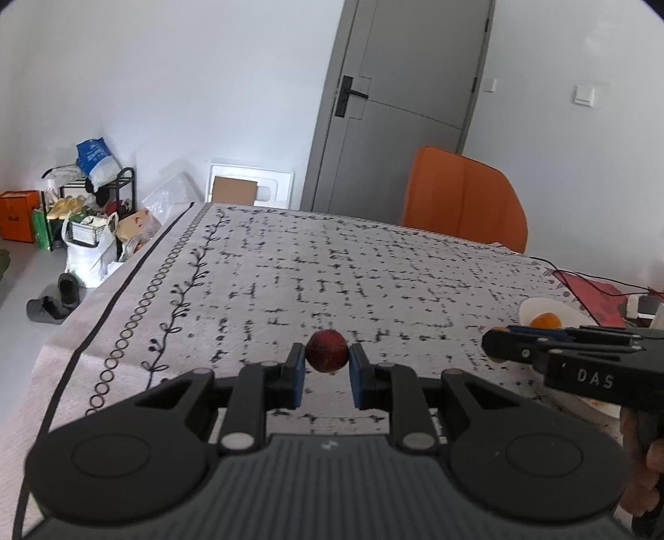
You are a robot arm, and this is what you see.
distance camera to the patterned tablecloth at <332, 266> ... 0.36 metres
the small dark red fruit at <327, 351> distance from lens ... 0.14 metres
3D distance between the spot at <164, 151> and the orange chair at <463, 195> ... 1.52 metres
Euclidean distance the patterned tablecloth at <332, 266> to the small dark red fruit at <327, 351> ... 0.23 metres
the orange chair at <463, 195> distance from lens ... 0.82 metres
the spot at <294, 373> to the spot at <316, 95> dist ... 1.64 metres
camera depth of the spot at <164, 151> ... 1.44 metres
